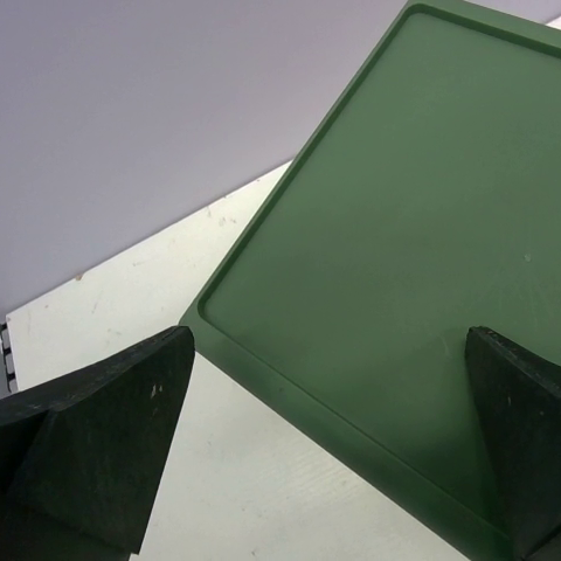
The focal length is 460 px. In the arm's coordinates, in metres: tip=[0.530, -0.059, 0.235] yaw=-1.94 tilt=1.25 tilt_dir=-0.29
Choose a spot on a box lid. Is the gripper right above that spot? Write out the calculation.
Box lid: pixel (471, 234)
Spot straight below the gripper: (338, 346)
Error right in the picture ≈ 0.049 m
Error up in the picture ≈ 0.039 m
Picture right, in the arm's axes = (cos(yaw), sin(yaw)) = (cos(-1.94), sin(-1.94)) = (-0.361, -0.933)
Picture up, in the arm's axes = (-sin(yaw), cos(yaw)) = (0.933, -0.361)
Move = error right × picture right + error up × picture up = 0.049 × (-0.361, -0.933) + 0.039 × (0.933, -0.361) = (0.019, -0.060) m
Target = tip + move = (0.530, -0.059) + (0.019, -0.060) = (0.549, -0.119) m
Distance to move = √(0.019² + (-0.060)²) = 0.063 m
Lined up (within 0.02 m)? 0.063 ≥ 0.02, so no
